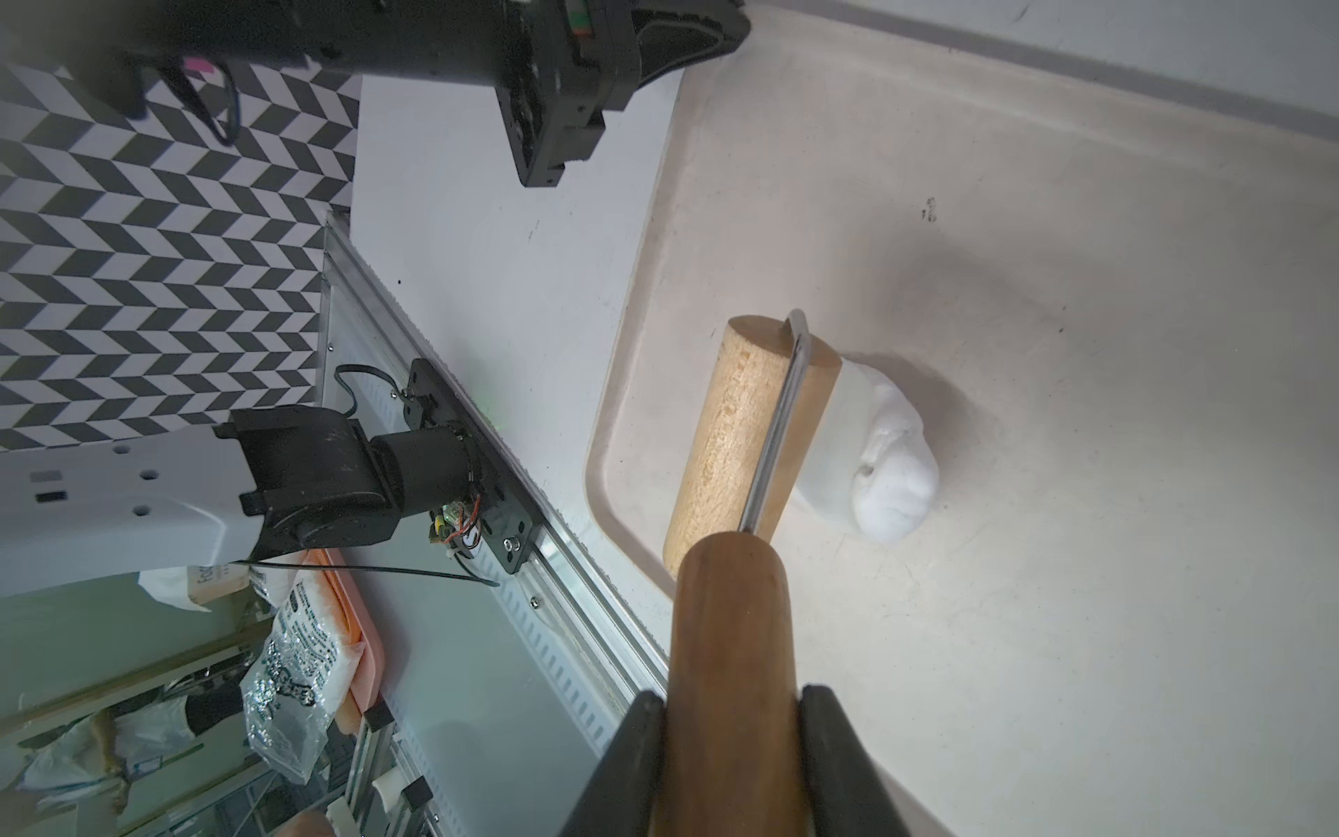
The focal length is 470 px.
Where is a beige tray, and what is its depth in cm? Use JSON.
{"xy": [1067, 248], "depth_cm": 16.1}
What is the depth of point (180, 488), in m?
0.261
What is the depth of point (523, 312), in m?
0.339
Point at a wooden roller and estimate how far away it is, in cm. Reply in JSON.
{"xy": [732, 782], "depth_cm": 7.1}
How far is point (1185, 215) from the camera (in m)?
0.145
